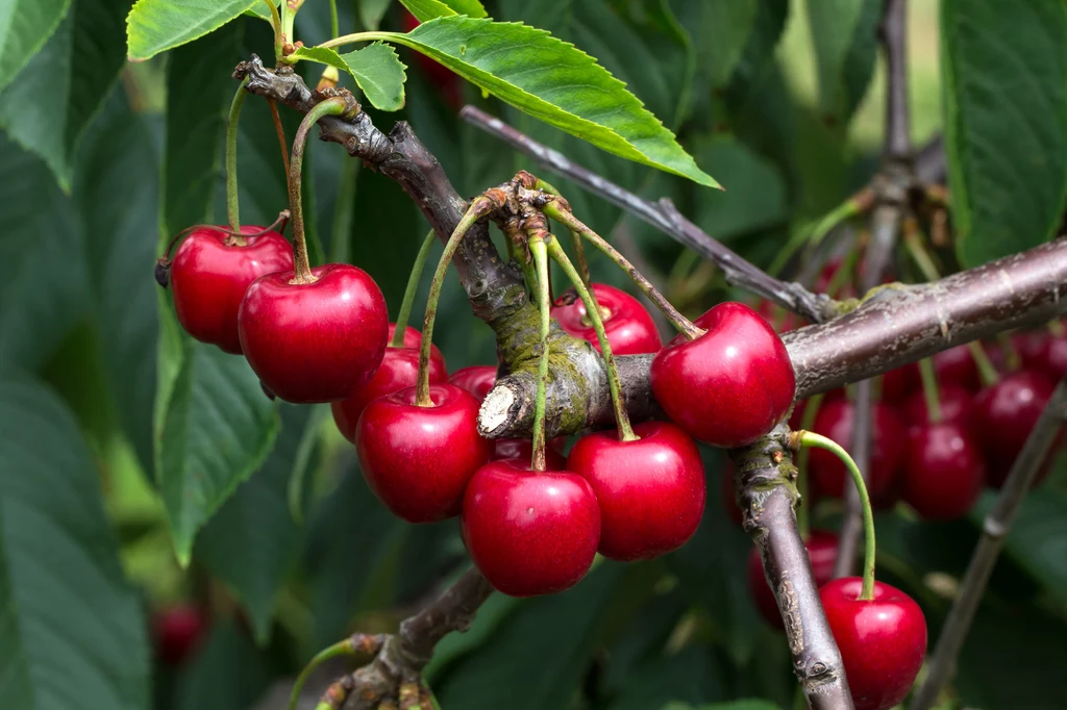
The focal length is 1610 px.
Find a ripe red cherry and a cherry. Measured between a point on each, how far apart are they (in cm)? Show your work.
Ripe red cherry: at (725, 378), depth ≈ 26.7 cm
Cherry: at (314, 333), depth ≈ 26.3 cm
Offset across the image ≈ 6.8 cm
Depth offset = 26.7 - 26.3 = 0.4 cm
Total distance = √(offset across the image² + depth offset²) = √(6.8² + 0.4²) = 6.8 cm
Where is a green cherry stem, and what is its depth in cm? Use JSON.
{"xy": [542, 354], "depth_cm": 26.7}
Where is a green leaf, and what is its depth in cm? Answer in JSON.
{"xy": [551, 87], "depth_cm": 26.3}
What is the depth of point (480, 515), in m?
0.263
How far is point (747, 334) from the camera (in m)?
0.273
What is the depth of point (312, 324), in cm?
26.3
